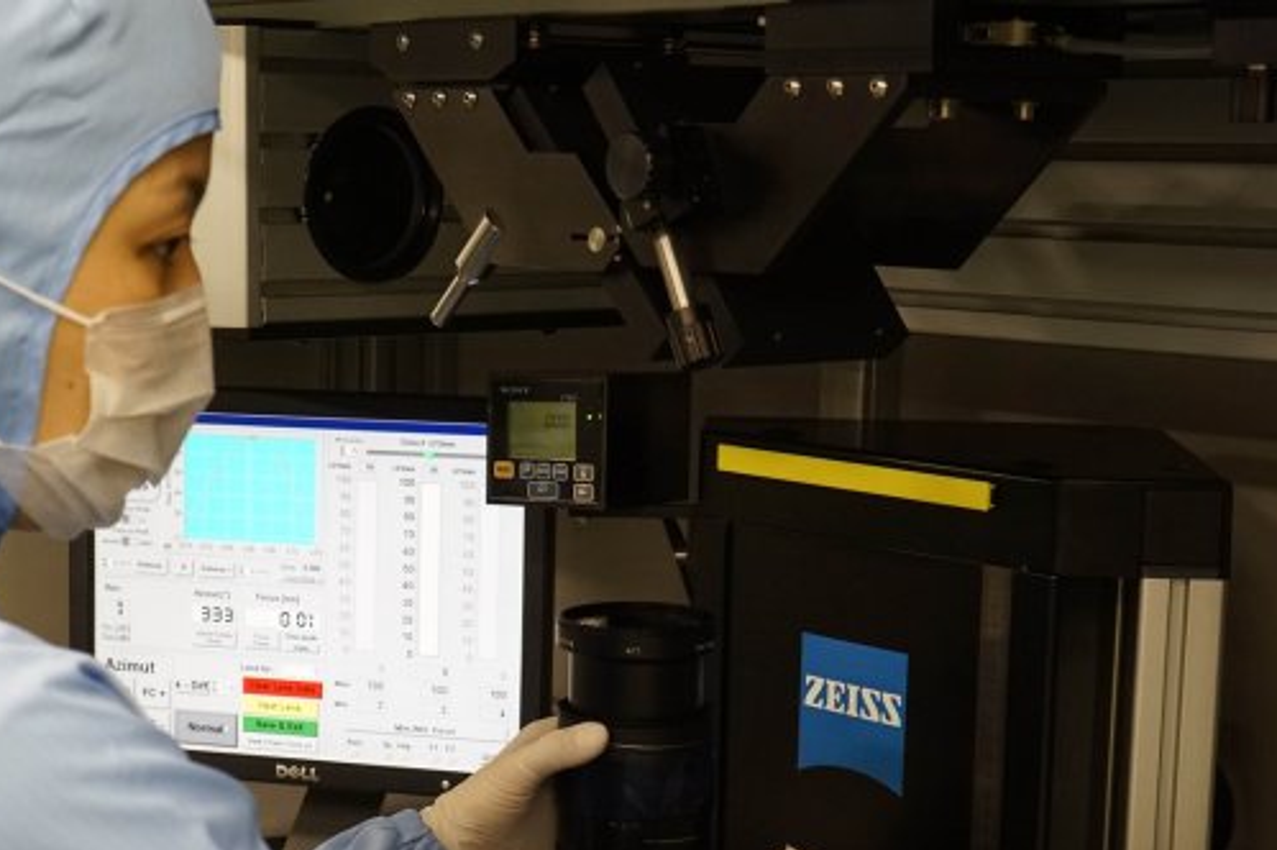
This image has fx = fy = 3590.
Question: Has the black machine housing got more than 400 centimeters of space between it and the camera? True or false?
Answer: False.

Question: Using depth, how far is the black machine housing at (968, 669) from pixel (55, 697)? Tell me briefly.
Answer: Estimated: 71 centimeters.

Question: From the camera's point of view, which is nearer: the black lens barrel or pixel (362, 139)? Answer in a sentence.
Answer: It's the black lens barrel.

Question: farther from camera: pixel (413, 474) or pixel (789, 328)? Tell me briefly.
Answer: Pixel (413, 474), by depth.

Question: Figure out whether pixel (55, 697) or the computer monitor at (323, 597) is nearer the camera. Tell me briefly.
Answer: Pixel (55, 697), I think.

Question: What distance separates the black lens barrel at (646, 746) from the computer monitor at (323, 597)? Tell me briefly.
Answer: Straight line: 63 centimeters.

